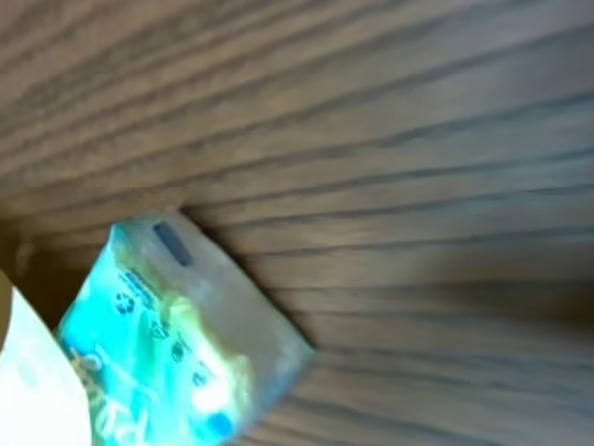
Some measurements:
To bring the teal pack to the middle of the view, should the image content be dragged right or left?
right
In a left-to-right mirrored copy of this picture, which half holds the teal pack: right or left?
right
